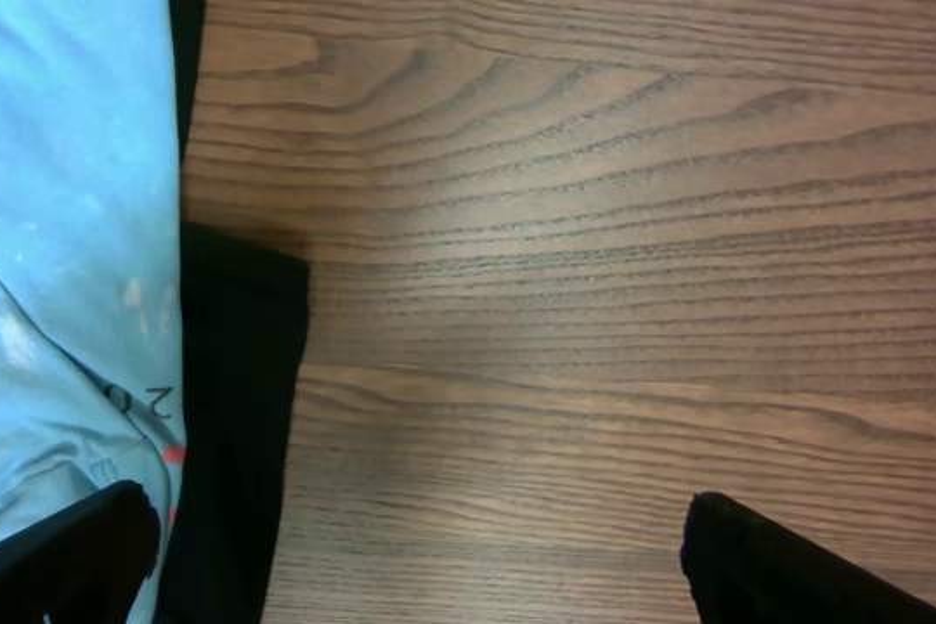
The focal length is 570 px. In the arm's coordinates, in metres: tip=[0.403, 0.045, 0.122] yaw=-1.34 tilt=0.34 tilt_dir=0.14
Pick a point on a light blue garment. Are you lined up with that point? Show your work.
Light blue garment: at (23, 148)
Going straight down, the gripper lands at: (407, 361)
Offset right in the picture: about -0.135 m
Offset up in the picture: about 0.079 m
Picture right, in the arm's axes = (cos(yaw), sin(yaw)) = (cos(-1.34), sin(-1.34)) = (0.229, -0.973)
Picture up, in the arm's axes = (-sin(yaw), cos(yaw)) = (0.973, 0.229)
Move = offset right * picture right + offset up * picture up = -0.135 * (0.229, -0.973) + 0.079 * (0.973, 0.229) = (0.046, 0.149) m
Goal = tip + move = (0.403, 0.045) + (0.046, 0.149) = (0.449, 0.194) m
Distance to move = sqrt(0.046^2 + 0.149^2) = 0.156 m
Lined up (within 0.02 m)? 0.156 >= 0.02, so no
